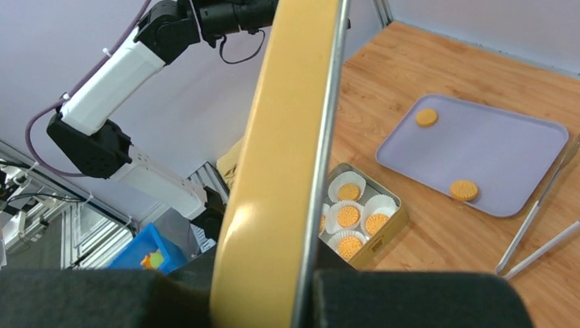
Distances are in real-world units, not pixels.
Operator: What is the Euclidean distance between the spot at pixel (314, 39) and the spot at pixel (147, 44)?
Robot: 49 cm.
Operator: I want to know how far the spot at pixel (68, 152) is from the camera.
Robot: 54 cm.
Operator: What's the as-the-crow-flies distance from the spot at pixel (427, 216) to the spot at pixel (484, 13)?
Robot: 50 cm.
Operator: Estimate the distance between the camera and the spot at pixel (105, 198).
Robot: 97 cm.
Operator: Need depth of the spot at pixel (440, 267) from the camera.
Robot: 59 cm.
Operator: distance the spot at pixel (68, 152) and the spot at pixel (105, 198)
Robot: 47 cm.
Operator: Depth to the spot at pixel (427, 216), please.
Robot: 65 cm.
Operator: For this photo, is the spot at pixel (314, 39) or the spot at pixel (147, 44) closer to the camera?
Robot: The spot at pixel (314, 39).
